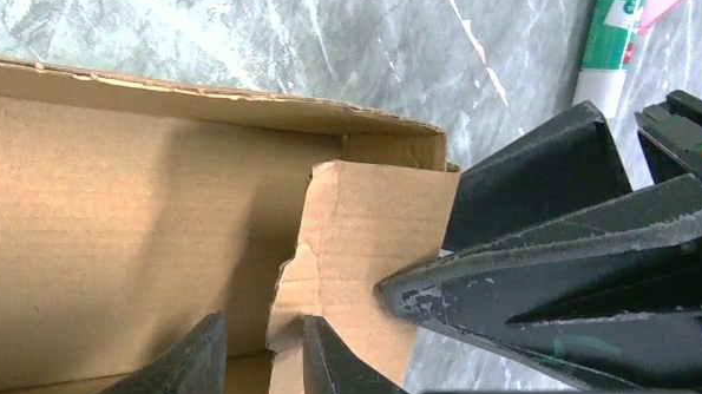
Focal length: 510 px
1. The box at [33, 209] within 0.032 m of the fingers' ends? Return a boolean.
False
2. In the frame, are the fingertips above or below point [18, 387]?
Above
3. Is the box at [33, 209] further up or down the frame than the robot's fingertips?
Up
